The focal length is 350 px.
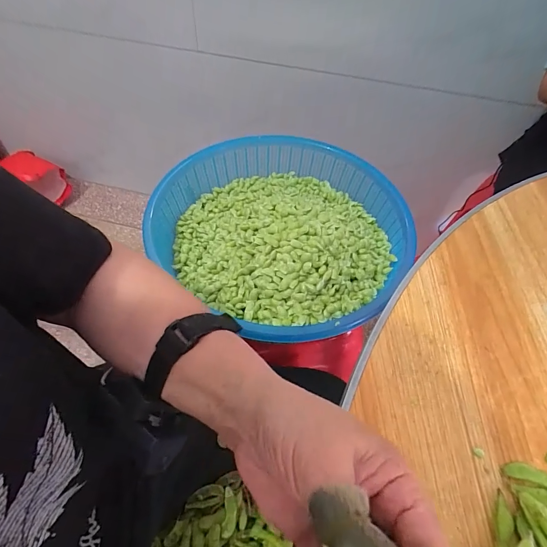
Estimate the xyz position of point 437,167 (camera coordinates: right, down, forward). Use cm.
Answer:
(59.9, -38.7, 128.3)

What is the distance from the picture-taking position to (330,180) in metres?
0.689

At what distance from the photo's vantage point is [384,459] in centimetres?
16.9

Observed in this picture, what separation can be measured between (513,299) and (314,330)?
0.693 ft

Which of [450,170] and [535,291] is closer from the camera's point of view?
[535,291]

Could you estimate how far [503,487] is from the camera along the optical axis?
0.783 feet

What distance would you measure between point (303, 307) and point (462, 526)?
0.890 feet

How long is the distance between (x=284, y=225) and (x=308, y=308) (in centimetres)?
12.7

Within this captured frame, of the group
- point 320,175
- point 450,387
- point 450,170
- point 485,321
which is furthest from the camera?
point 450,170

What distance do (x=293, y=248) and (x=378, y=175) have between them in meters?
0.257

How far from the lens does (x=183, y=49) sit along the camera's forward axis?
0.919 meters

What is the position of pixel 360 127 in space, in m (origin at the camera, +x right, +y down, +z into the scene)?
(0.293, -0.492, 1.180)

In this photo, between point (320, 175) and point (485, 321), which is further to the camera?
point (320, 175)

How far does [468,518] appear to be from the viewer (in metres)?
0.227

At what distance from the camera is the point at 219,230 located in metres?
0.573

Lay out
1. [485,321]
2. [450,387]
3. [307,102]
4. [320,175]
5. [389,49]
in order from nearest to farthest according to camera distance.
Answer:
[450,387] → [485,321] → [320,175] → [389,49] → [307,102]

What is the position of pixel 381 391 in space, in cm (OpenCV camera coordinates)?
(8.5, 9.2, 27.5)

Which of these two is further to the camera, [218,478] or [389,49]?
[389,49]

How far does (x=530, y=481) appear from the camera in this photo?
23.8cm

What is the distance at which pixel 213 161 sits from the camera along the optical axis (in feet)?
2.108

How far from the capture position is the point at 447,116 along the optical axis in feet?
3.572

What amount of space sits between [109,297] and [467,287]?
1.042 feet

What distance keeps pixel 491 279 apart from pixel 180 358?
0.299 metres
